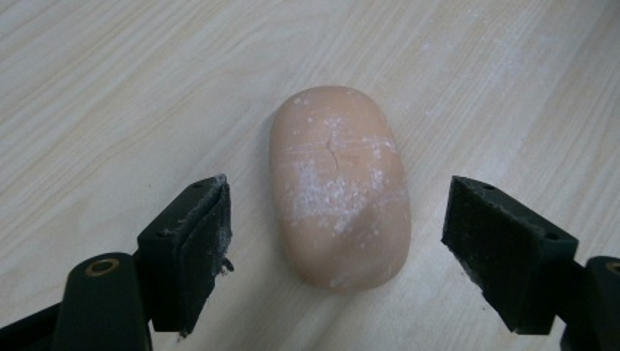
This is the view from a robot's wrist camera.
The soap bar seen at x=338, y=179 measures 57 mm across.
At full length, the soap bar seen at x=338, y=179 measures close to 88 mm.
